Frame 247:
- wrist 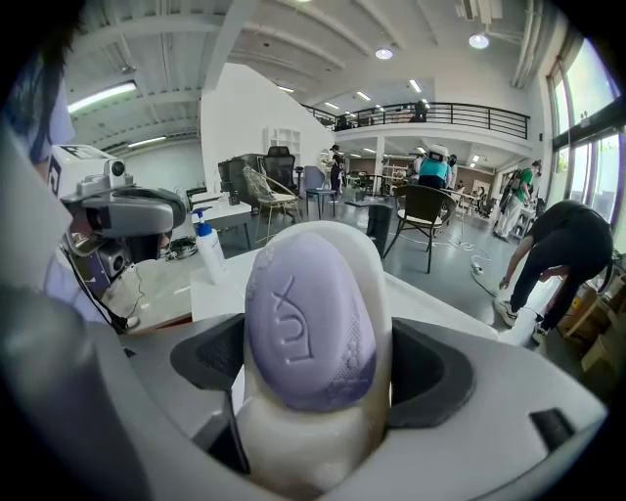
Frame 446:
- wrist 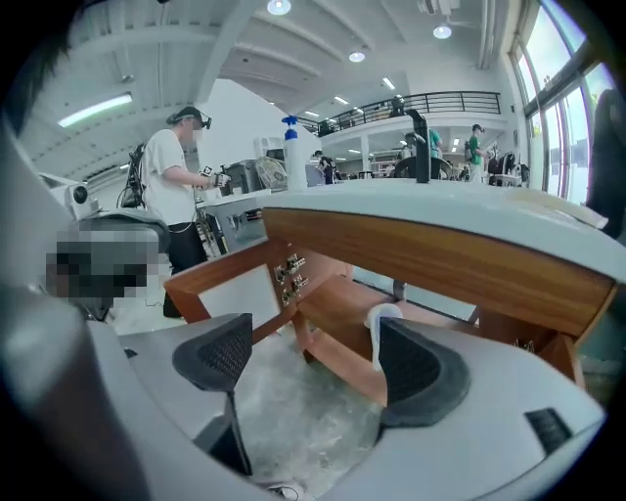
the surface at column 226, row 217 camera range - 0.8 meters
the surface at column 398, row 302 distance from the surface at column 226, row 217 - 1.0 meters
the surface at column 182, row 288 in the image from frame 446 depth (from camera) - 0.2 meters
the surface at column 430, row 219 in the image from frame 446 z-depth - 0.1 meters
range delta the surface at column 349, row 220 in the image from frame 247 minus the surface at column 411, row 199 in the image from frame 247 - 1.2 meters
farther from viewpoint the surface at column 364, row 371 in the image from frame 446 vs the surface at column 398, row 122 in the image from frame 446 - the surface at column 398, row 122 in the image from frame 446
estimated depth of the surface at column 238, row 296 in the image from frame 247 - 0.3 meters
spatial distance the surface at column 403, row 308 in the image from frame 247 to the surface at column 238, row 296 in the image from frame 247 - 0.3 meters
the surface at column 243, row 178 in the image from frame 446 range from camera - 2.3 meters
